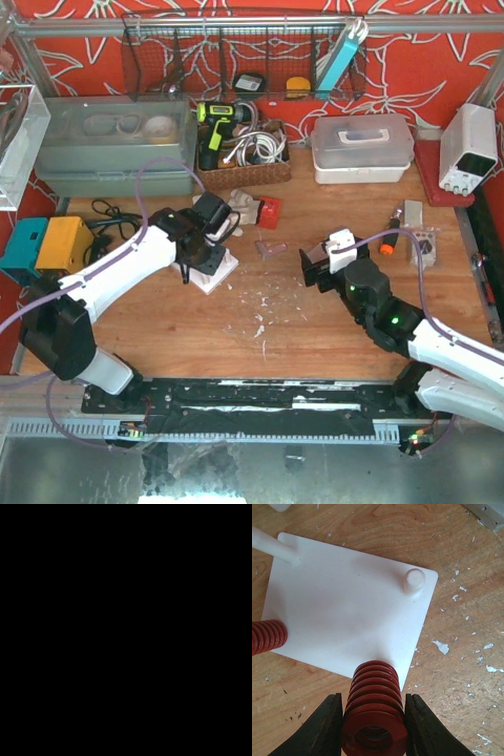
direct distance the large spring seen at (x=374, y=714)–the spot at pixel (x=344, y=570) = 15 centimetres.
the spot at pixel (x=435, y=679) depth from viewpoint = 21 centimetres.
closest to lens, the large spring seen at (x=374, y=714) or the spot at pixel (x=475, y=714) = The large spring seen at (x=374, y=714).
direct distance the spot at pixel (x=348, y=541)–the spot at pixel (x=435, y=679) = 16 centimetres.
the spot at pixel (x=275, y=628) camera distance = 19 centimetres.
